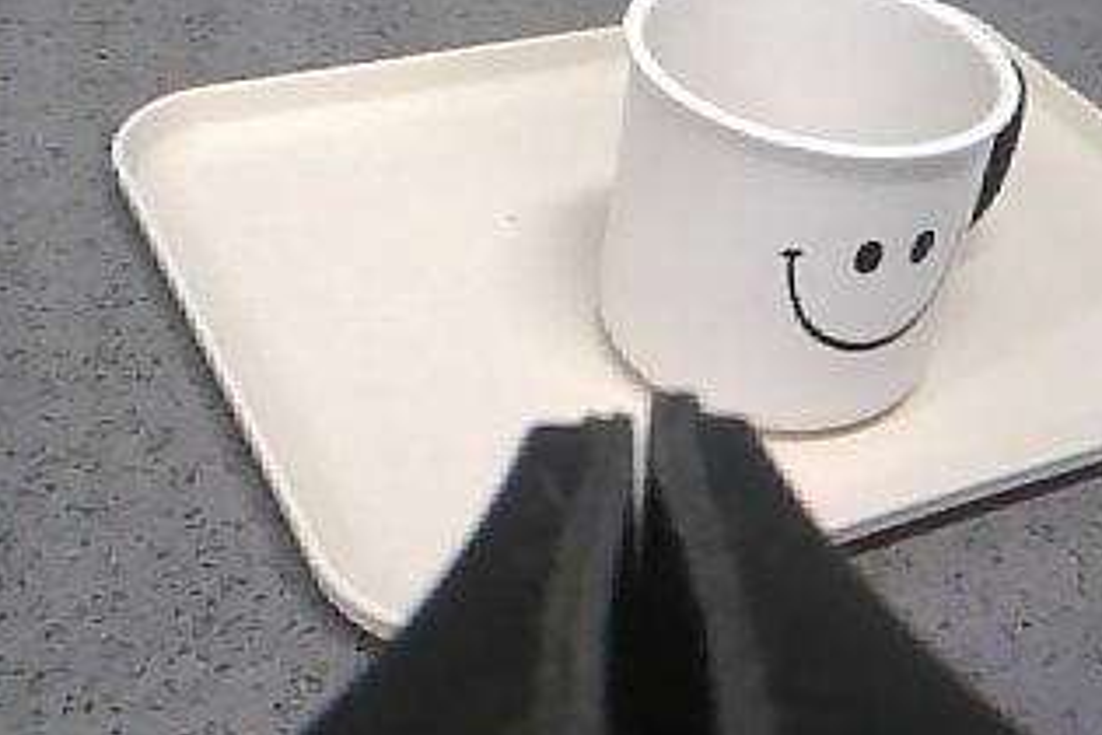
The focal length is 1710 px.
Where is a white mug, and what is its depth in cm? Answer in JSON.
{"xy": [767, 96], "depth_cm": 44.1}
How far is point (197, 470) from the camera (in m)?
0.376
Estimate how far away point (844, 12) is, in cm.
43.1
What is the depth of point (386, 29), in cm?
56.2
